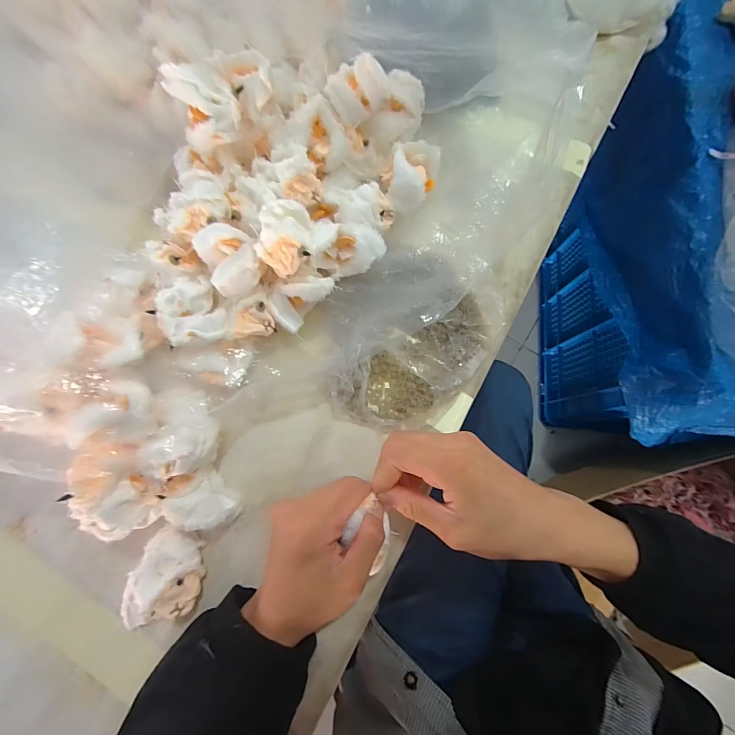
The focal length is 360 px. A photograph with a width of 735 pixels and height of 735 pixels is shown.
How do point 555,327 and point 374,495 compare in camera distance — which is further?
point 555,327

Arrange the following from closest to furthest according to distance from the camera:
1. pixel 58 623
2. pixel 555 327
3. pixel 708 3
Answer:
pixel 58 623, pixel 708 3, pixel 555 327

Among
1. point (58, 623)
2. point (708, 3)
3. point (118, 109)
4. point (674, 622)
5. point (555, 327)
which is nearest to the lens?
point (674, 622)

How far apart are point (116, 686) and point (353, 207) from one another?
433 millimetres

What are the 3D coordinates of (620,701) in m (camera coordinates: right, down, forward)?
(0.245, 0.324, 0.345)

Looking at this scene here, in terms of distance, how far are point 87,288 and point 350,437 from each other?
0.834ft

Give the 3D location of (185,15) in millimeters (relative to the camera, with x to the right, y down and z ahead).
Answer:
(-181, -350, 353)

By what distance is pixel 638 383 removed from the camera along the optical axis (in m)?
0.628

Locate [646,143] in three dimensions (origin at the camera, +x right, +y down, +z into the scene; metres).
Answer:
(0.545, -0.438, 0.693)

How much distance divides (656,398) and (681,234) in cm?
28.2

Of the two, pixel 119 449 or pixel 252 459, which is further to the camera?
pixel 252 459

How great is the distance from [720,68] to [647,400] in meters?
0.609

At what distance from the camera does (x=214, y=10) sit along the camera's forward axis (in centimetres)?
36.1

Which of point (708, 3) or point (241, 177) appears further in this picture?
point (708, 3)

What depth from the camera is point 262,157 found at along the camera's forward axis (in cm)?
32.4

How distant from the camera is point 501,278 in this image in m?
0.361

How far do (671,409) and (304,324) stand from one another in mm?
657

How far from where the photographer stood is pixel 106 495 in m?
0.257

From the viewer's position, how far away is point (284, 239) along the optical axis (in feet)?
0.922

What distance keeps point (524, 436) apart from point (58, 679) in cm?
46.8

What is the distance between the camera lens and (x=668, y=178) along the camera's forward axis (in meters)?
0.641

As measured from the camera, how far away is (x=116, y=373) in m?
0.297

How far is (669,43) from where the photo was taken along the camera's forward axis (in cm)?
67.0
